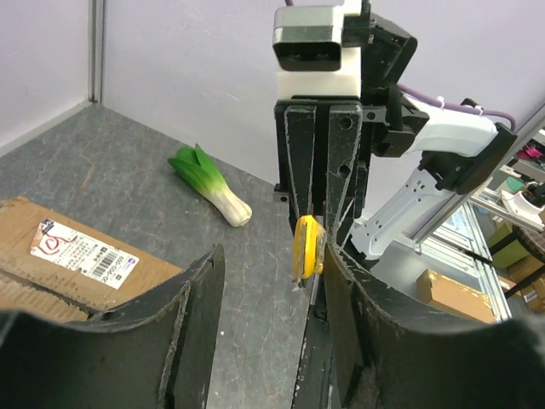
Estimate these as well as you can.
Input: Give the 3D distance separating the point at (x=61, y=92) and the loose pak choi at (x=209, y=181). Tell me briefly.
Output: About 43.8 centimeters.
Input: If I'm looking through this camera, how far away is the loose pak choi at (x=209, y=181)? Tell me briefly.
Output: Its depth is about 76.8 centimeters.
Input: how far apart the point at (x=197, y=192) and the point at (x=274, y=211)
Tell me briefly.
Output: Somewhere around 20.2 centimeters.
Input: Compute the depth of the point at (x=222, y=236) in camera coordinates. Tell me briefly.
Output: Maybe 74.6 centimeters.
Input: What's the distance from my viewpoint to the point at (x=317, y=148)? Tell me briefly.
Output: About 24.8 centimeters.
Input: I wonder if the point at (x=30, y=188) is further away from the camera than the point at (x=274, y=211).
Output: no
